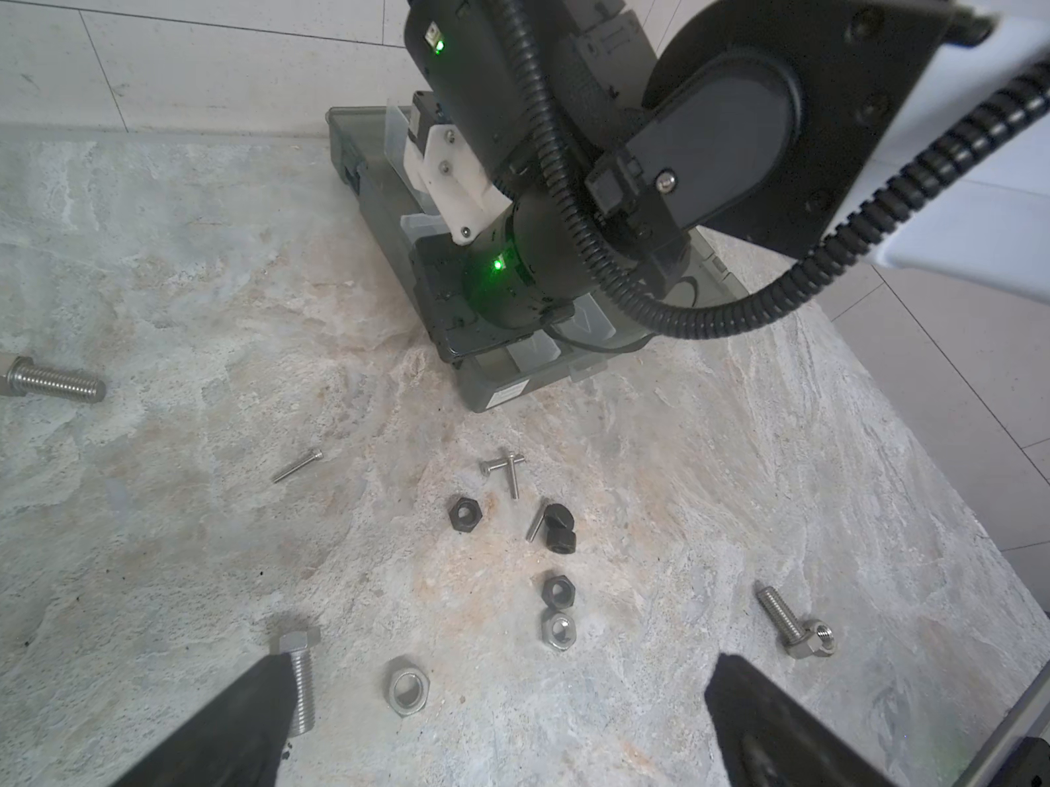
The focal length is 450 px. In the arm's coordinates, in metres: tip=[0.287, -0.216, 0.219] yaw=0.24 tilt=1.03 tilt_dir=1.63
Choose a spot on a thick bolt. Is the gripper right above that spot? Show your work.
Thick bolt: at (14, 378)
Going straight down, the gripper lands at: (400, 694)
Offset right in the image ≈ -0.239 m
Offset up in the image ≈ 0.150 m
Image right, in the arm's axes = (cos(yaw), sin(yaw)) = (cos(0.24), sin(0.24)) = (0.971, 0.238)
Image up, in the arm's axes = (-sin(yaw), cos(yaw)) = (-0.238, 0.971)
Move = offset right * image right + offset up * image up = -0.239 * (0.971, 0.238) + 0.150 * (-0.238, 0.971) = (-0.268, 0.089) m
New position = tip + move = (0.287, -0.216) + (-0.268, 0.089) = (0.019, -0.127) m
Length of the move = sqrt((-0.268)^2 + 0.089^2) = 0.282 m
Lined up (within 0.02 m)? 0.282 >= 0.02, so no
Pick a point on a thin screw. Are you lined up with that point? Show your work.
Thin screw: at (314, 455)
Going straight down, the gripper lands at: (400, 694)
Offset right in the image ≈ -0.073 m
Offset up in the image ≈ 0.131 m
Image right, in the arm's axes = (cos(yaw), sin(yaw)) = (cos(0.24), sin(0.24)) = (0.971, 0.238)
Image up, in the arm's axes = (-sin(yaw), cos(yaw)) = (-0.238, 0.971)
Move = offset right * image right + offset up * image up = -0.073 * (0.971, 0.238) + 0.131 * (-0.238, 0.971) = (-0.102, 0.110) m
New position = tip + move = (0.287, -0.216) + (-0.102, 0.110) = (0.185, -0.106) m
Length of the move = sqrt((-0.102)^2 + 0.110^2) = 0.150 m
Lined up (within 0.02 m)? 0.150 >= 0.02, so no
